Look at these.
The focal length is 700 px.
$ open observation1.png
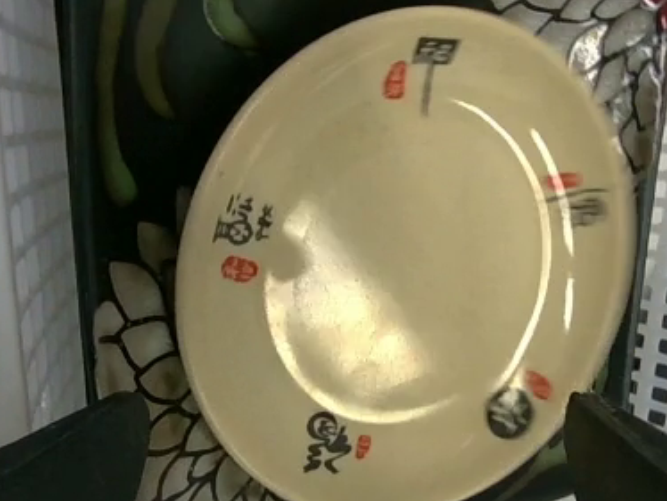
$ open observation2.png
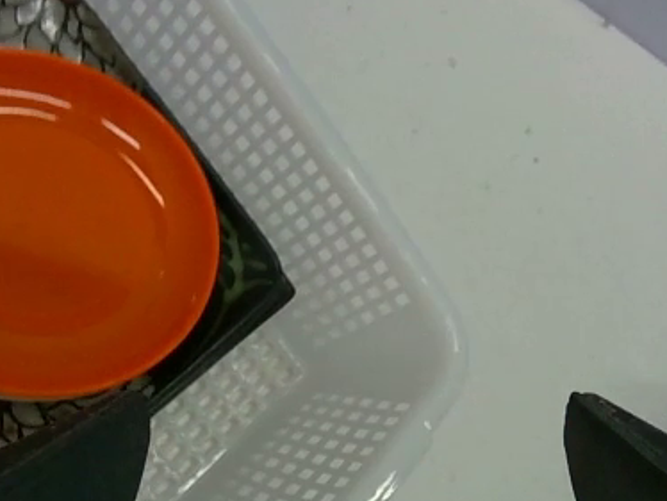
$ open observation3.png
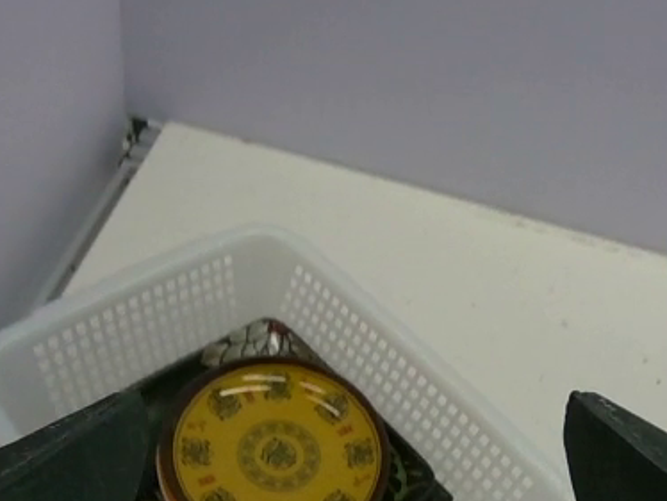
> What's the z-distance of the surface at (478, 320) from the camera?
about 26.5 inches
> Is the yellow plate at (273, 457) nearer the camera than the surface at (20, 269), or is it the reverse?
the yellow plate at (273, 457)
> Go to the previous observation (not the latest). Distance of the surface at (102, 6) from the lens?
about 14.7 inches
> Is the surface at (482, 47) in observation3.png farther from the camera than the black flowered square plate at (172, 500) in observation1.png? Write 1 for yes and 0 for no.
1
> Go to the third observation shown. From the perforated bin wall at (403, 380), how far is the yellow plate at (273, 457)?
about 4.5 inches
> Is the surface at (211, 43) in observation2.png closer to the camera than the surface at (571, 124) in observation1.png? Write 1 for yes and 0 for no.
0
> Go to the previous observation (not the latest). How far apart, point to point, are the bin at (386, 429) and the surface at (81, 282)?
about 6.0 inches
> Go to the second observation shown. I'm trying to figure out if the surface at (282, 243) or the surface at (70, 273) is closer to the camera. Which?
the surface at (70, 273)
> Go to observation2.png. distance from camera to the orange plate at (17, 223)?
about 11.6 inches
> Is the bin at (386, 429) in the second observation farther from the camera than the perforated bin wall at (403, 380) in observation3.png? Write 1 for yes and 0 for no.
0
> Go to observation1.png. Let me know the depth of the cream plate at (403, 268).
about 7.9 inches
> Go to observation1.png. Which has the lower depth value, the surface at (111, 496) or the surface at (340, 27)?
the surface at (111, 496)
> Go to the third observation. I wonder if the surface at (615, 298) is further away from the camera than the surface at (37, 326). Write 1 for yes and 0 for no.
1
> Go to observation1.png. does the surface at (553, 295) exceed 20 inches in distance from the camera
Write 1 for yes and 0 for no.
0
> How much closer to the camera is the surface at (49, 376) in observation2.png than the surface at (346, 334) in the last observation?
10.1 inches
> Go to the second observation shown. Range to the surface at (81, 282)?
about 11.8 inches
